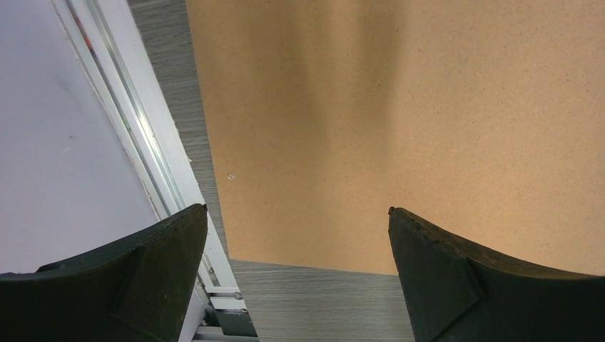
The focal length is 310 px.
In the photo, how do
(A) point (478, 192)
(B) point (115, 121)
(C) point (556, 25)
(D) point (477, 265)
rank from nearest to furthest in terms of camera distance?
(D) point (477, 265)
(C) point (556, 25)
(A) point (478, 192)
(B) point (115, 121)

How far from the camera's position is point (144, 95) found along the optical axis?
0.225 metres

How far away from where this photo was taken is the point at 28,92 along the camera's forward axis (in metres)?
0.208

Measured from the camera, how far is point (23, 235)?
20.0 cm

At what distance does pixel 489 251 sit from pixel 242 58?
0.518 feet

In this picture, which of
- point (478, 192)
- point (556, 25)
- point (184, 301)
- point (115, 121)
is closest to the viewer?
point (184, 301)

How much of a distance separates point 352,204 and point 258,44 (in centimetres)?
12.7

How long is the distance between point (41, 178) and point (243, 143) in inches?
5.69

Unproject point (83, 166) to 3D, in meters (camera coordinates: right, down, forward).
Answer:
(-0.176, -0.006, 0.247)

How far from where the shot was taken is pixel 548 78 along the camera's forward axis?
0.546ft

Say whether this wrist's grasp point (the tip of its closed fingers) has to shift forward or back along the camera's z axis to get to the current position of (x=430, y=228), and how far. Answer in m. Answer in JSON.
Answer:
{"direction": "back", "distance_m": 0.041}

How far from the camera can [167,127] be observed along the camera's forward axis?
23.3cm

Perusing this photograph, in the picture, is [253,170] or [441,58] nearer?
[441,58]

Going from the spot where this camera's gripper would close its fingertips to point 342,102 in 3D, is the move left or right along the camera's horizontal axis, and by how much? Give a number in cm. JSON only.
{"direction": "right", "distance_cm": 2.7}

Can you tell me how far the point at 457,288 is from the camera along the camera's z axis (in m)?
0.083

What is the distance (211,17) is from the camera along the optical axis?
0.172 metres

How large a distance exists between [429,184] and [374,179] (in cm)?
3.7

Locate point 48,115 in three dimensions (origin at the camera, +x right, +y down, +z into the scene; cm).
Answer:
(-18.4, -4.2, 22.1)

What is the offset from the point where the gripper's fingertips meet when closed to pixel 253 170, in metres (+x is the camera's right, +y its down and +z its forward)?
(-0.033, -0.020, 0.074)

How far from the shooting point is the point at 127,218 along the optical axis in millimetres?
289

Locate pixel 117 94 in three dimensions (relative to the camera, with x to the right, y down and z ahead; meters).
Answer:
(-0.148, -0.063, 0.244)

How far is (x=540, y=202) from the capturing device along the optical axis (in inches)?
8.21

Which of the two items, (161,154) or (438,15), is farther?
(161,154)

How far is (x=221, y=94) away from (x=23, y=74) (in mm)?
138

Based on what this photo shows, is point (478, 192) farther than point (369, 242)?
No

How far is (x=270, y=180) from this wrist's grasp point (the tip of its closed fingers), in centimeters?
8.1
